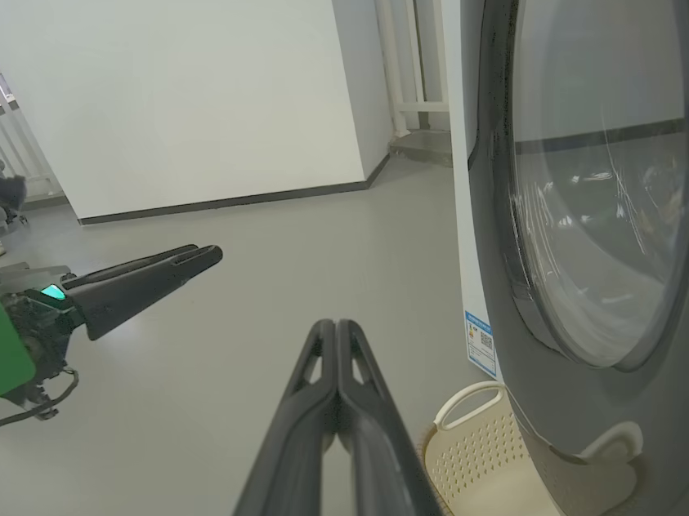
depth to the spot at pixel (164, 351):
892 mm.
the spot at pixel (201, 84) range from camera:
1574 mm.
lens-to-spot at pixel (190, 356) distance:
859 mm.
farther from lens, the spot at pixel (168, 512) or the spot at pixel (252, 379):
The spot at pixel (252, 379).
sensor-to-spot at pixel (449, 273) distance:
952 mm.
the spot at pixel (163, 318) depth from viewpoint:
1030 mm.
